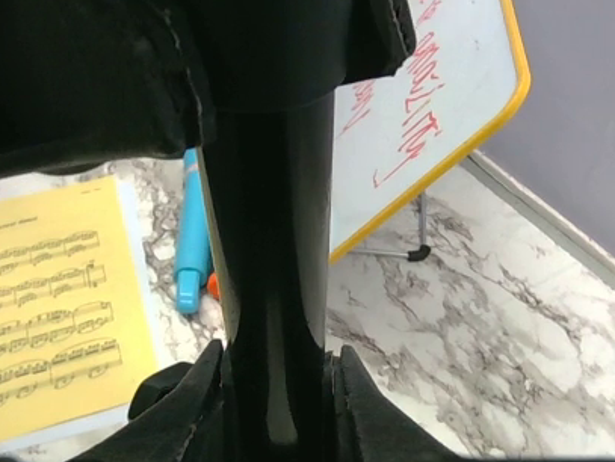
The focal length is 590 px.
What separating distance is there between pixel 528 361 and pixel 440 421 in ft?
0.332

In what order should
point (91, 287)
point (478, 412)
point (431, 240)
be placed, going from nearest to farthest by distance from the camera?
point (478, 412), point (91, 287), point (431, 240)

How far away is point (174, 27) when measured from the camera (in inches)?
2.63

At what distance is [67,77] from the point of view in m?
0.075

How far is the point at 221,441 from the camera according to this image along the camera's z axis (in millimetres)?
102

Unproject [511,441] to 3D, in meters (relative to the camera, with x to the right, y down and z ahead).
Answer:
(0.157, 0.162, 0.440)

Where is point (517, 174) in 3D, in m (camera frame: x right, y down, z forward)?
(0.235, -0.063, 0.666)

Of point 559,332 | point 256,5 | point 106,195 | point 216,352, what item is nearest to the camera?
point 256,5

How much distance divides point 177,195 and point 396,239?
9.46 inches

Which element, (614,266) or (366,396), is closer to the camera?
(366,396)

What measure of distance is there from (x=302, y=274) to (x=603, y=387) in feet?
1.538

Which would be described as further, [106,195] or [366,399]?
[106,195]

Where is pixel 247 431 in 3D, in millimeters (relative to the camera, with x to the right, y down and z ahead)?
(-12, 40, 117)

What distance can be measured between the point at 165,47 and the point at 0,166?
0.147 ft

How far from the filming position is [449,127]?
0.388 m

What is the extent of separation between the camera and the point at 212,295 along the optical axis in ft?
1.788

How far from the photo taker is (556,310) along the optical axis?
53.4 cm

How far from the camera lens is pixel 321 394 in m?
0.116

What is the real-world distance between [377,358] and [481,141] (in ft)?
0.715

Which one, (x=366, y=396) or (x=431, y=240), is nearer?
(x=366, y=396)

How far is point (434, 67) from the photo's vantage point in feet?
1.522

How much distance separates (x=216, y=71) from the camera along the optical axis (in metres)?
0.072

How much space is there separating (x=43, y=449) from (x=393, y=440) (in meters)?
0.434
